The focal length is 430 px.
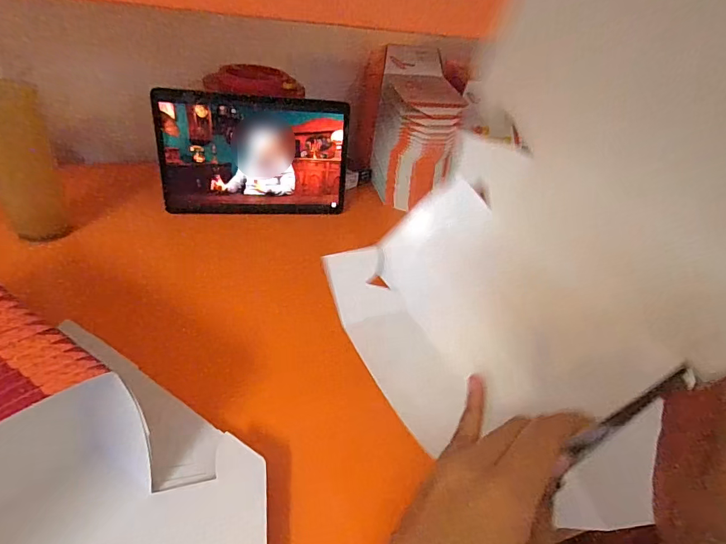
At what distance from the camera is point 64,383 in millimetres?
230

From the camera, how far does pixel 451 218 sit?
0.37 metres

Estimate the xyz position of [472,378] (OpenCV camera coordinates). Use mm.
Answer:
(66, 63, 255)

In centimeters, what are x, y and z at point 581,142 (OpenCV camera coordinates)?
(34.5, -20.3, 67.1)

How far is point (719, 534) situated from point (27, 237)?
0.69 m

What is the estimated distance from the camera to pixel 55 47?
0.62m

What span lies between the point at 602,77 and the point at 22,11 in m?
0.80

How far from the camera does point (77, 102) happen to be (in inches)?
26.41

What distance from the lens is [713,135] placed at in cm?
48.5

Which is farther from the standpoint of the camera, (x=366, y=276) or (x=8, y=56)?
(x=8, y=56)

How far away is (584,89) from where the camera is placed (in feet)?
2.09

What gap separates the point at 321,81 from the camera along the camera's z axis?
77.3 centimetres

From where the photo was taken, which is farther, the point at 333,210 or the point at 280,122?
the point at 333,210

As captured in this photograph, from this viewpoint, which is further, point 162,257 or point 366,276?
point 162,257

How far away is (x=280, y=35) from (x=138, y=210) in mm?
373

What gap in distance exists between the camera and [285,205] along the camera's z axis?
0.66 metres

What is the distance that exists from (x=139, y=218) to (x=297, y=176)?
23.1cm

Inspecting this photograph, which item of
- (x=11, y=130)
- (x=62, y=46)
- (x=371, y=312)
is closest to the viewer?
(x=371, y=312)

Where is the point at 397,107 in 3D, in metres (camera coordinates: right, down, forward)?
(0.052, -0.251, 0.658)

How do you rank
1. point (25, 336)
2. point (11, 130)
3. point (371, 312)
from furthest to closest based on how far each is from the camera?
1. point (11, 130)
2. point (371, 312)
3. point (25, 336)

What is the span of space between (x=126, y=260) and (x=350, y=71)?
48.3 cm

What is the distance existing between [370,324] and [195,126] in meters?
0.38

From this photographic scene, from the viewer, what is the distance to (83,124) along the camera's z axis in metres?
0.69
